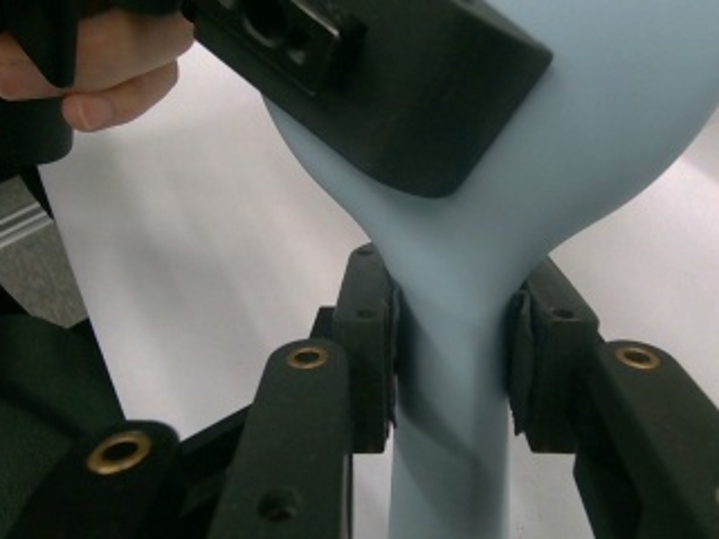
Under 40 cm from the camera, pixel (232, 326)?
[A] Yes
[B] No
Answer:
[A] Yes
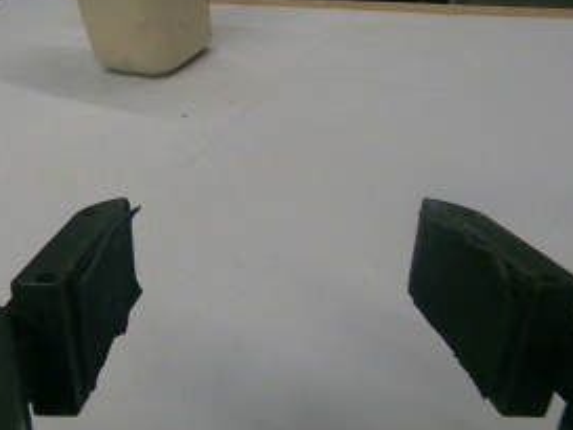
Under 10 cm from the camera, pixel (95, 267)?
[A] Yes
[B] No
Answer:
[A] Yes
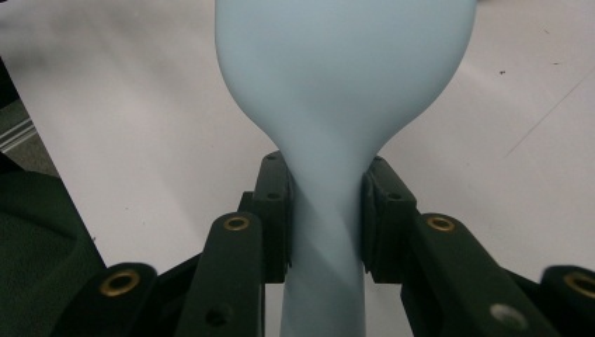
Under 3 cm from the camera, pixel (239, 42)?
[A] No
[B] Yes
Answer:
[A] No
